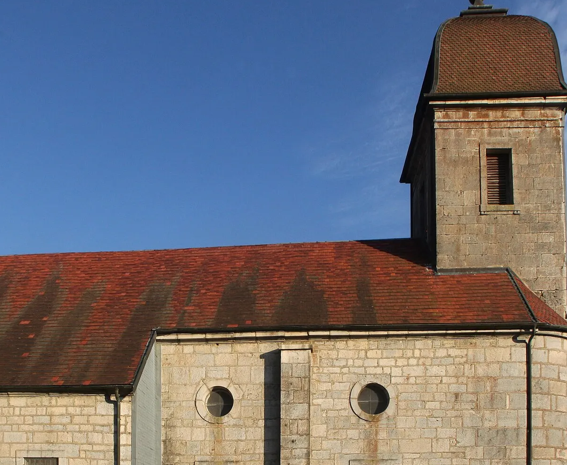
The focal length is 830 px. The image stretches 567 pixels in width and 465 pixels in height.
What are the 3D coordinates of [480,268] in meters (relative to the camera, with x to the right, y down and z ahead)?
(5.01, 0.92, 21.44)

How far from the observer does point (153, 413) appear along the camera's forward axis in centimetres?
1925

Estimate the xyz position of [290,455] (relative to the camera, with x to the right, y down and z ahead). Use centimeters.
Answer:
(15, 505, 1871)

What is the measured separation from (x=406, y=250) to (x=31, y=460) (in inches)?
434

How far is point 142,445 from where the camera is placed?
18309 millimetres

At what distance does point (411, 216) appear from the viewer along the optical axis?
27554mm

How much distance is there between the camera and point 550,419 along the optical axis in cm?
1881

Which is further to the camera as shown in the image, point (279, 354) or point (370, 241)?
point (370, 241)

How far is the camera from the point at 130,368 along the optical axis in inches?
718

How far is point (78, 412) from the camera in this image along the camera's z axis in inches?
715

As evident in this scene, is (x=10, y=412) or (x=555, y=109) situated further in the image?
(x=555, y=109)

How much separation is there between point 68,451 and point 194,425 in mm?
3036

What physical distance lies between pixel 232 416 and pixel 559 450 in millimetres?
7425

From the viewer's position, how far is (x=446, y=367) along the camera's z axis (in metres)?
19.2

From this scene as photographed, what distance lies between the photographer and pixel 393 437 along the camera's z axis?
744 inches

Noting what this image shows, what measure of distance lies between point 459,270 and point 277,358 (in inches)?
211

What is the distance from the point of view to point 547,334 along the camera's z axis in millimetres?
19209

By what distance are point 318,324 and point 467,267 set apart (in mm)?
4560

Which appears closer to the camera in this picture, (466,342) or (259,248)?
(466,342)

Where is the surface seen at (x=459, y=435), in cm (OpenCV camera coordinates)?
(396, 458, 1880)

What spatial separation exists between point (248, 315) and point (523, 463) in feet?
23.2
